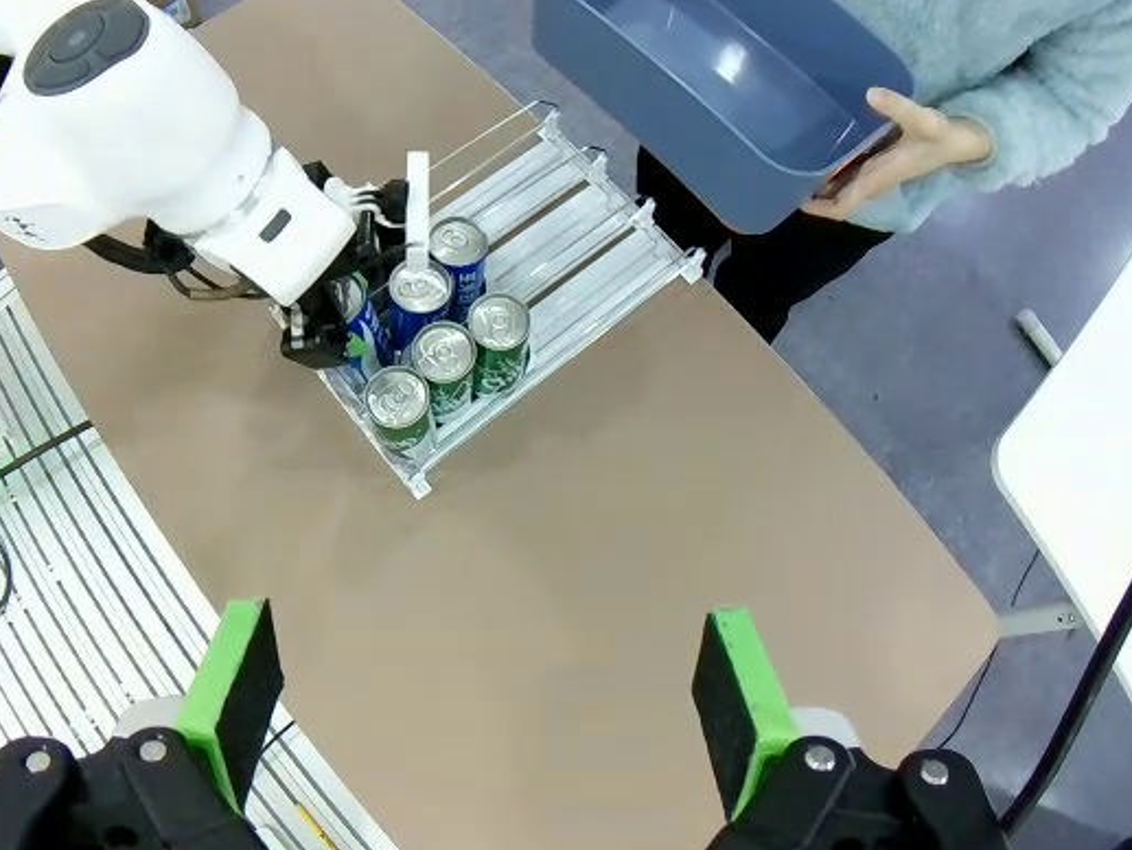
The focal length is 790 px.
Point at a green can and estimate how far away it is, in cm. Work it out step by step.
Pixel: (443, 347)
Endpoints: (424, 379), (474, 357)
Span in pixels = √((474 - 424)² + (379 - 357)²) = 55 px
Actual span ≈ 4.4 cm
Distance = focal length × actual span / span in pixels = 790 × 4.4 / 55 = 63.2 cm
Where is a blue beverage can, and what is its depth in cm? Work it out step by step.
Pixel: (419, 292)
Endpoints: (390, 312), (445, 312)
Span in pixels = 445 - 390 = 55 px
Actual span ≈ 4.6 cm
Distance = focal length × actual span / span in pixels = 790 × 4.6 / 55 = 66.1 cm
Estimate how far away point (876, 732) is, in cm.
65.6
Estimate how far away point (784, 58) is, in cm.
61.4
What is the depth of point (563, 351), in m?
0.772
